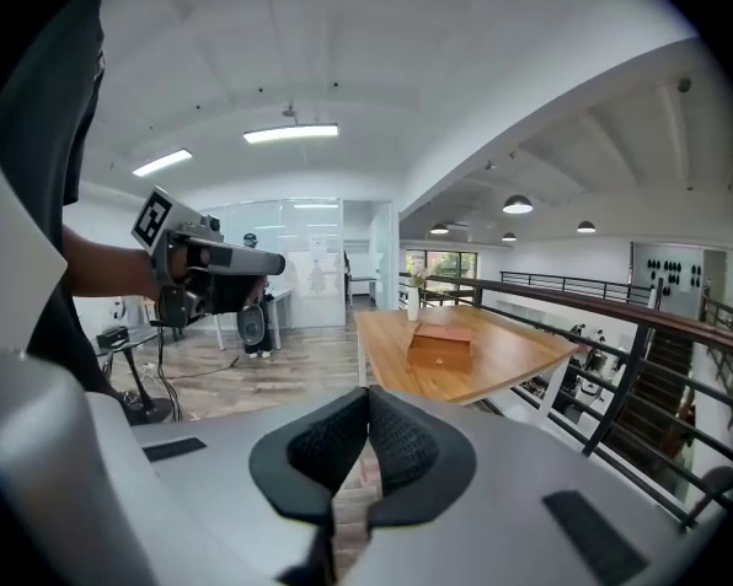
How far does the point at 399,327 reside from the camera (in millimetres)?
1075

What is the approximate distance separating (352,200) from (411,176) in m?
1.170

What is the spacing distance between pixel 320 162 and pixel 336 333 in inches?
126.01

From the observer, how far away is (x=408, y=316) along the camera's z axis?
3.928 feet

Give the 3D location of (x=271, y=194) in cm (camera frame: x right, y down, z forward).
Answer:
(-178.6, -184.9, 302.8)

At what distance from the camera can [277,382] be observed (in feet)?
5.671

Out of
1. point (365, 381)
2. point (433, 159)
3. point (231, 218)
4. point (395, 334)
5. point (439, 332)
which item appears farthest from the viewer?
point (231, 218)

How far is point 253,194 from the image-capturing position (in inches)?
116.66

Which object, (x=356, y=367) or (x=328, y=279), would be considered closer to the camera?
(x=356, y=367)

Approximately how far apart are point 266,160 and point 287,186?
697 millimetres

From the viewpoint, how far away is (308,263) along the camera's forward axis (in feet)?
10.981

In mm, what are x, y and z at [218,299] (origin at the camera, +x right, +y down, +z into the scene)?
(-185, 7, 197)

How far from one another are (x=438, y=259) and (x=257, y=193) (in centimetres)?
564.5

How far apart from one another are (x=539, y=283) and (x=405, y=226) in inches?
202.26

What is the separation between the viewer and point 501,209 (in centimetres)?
516.5

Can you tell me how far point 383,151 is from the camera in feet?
10.311

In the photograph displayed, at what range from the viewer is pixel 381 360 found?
70.2 centimetres

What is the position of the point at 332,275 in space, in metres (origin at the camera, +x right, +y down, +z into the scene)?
(-0.641, -0.327, 3.472)

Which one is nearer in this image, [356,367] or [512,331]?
[512,331]

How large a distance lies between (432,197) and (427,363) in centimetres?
267.9

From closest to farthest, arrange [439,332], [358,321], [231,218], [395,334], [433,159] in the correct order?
[439,332]
[395,334]
[358,321]
[433,159]
[231,218]

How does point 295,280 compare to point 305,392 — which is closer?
point 305,392

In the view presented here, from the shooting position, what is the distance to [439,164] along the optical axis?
1.924 metres
